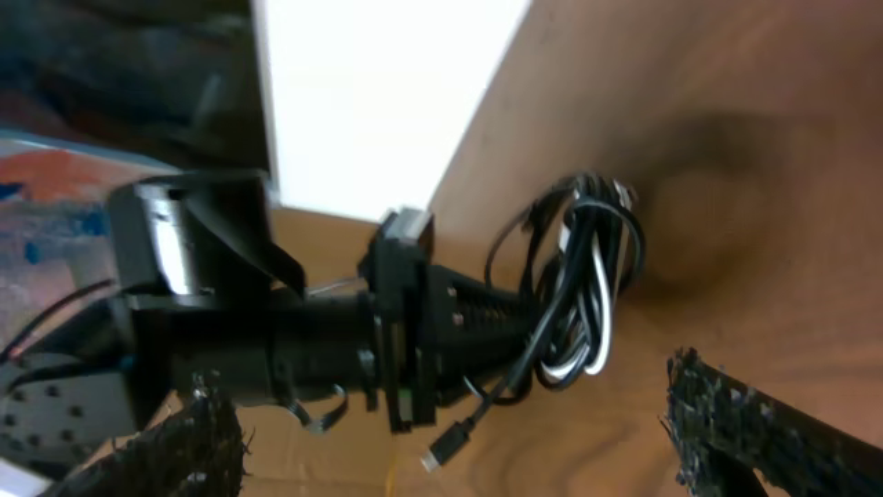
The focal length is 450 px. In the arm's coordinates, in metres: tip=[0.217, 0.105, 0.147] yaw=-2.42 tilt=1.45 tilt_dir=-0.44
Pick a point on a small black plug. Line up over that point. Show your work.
Small black plug: pixel (444, 446)
Where the gripper would land: right of the picture
Error right in the picture ≈ -0.120 m
Error up in the picture ≈ 0.032 m
Picture right, in the arm's axes = (cos(yaw), sin(yaw)) = (cos(-2.42), sin(-2.42)) = (-0.751, -0.661)
Picture up, in the arm's axes = (-sin(yaw), cos(yaw)) = (0.661, -0.751)
Move = error right × picture right + error up × picture up = -0.120 × (-0.751, -0.661) + 0.032 × (0.661, -0.751) = (0.111, 0.055) m
Target = tip + move = (0.217, 0.105) + (0.111, 0.055) = (0.328, 0.160) m
Distance to move = √(0.111² + 0.055²) = 0.124 m
Already lined up (within 0.02 m)? 0.124 ≥ 0.02, so no
